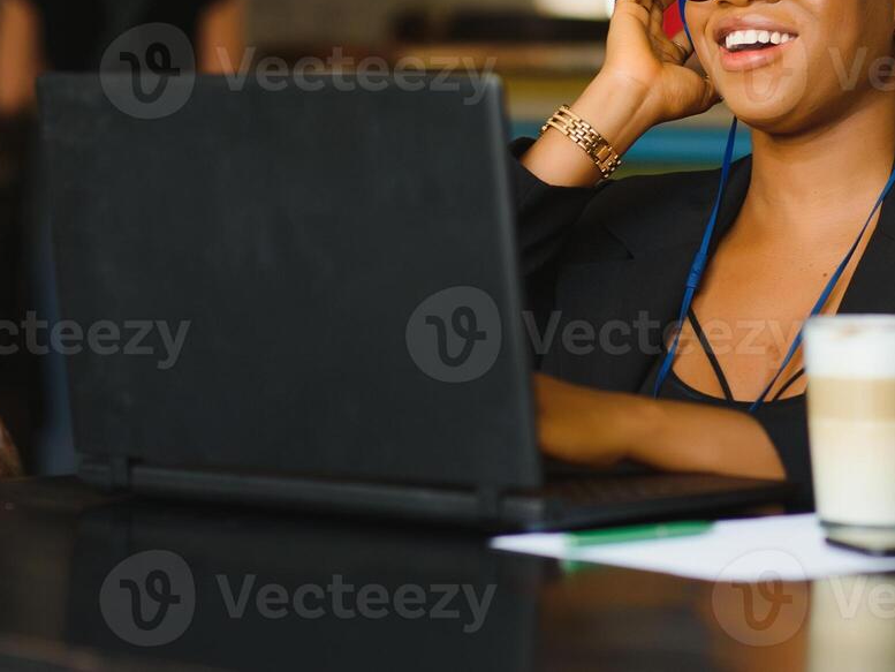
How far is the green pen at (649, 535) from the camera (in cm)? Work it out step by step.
Edges: (568, 540), (711, 526)
True size parallel to the image plane ≈ 9.9 cm
Apparent size = √((711 - 568)² + (540 - 526)²) = 144 px
Focal length ≈ 3880 px
Distance from the camera = focal length · true size / apparent size = 3880 · 9.9 / 144 = 266.8 cm
